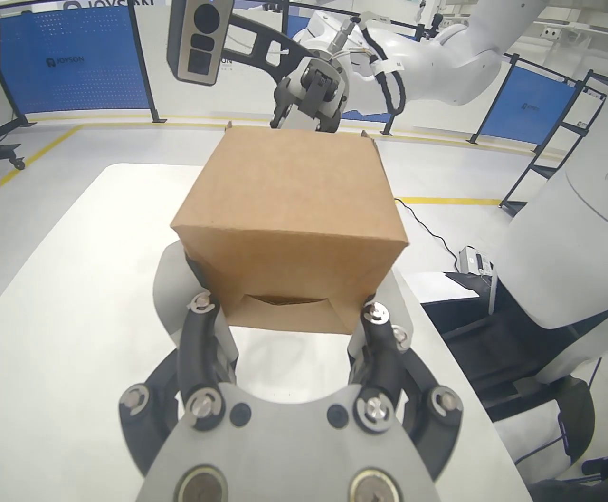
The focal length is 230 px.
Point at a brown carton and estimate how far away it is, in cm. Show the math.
Pixel: (290, 222)
Opposite edges: (172, 222), (406, 236)
Apparent size = √((406 - 172)² + (236 - 222)²) = 234 px
Physical size ≈ 7.9 cm
Depth = focal length × physical size / apparent size = 230 × 7.9 / 234 = 7.8 cm
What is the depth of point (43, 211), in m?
1.32
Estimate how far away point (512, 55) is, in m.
2.50
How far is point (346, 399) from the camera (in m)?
0.06
